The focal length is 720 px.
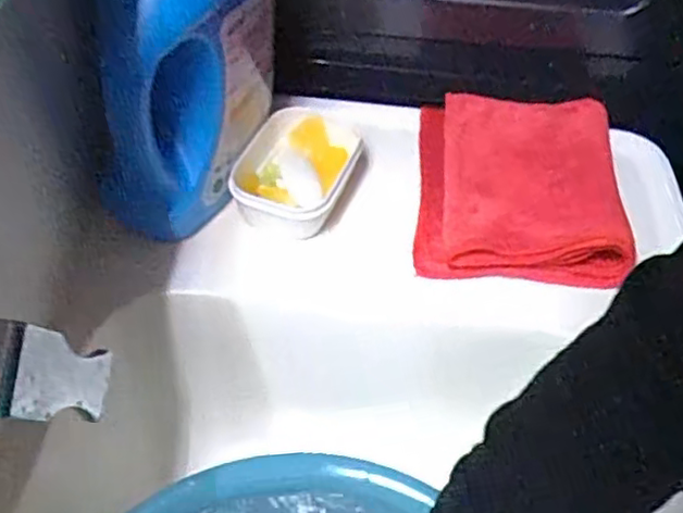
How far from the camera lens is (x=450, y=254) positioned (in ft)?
1.725

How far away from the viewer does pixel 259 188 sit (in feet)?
1.853

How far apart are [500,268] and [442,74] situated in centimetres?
24.3

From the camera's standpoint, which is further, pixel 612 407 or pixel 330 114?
pixel 330 114

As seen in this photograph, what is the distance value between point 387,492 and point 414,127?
1.057 ft

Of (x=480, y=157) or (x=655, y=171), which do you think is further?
(x=655, y=171)

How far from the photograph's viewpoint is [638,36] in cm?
65.2

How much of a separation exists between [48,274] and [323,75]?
1.138 feet

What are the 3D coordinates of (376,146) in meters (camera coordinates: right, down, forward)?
(0.030, -0.095, 0.620)

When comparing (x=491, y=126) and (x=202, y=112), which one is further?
(x=491, y=126)

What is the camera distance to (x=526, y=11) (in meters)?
0.628

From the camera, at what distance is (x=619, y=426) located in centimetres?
33.6

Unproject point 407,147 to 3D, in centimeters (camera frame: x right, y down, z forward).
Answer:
(5.8, -9.7, 63.7)

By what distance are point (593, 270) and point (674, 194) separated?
19.6 centimetres

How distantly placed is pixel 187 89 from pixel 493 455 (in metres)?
0.295

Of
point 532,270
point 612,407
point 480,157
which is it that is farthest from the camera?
point 480,157

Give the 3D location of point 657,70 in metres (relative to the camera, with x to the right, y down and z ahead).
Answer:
(0.306, -0.180, 0.697)

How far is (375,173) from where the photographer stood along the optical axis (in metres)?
0.626

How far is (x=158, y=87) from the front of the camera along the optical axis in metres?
0.464

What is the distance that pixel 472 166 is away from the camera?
22.88 inches

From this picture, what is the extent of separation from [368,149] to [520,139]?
0.424 ft

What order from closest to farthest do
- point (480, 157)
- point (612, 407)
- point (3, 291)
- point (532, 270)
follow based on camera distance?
point (612, 407), point (532, 270), point (480, 157), point (3, 291)

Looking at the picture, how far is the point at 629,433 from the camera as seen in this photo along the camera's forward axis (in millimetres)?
334
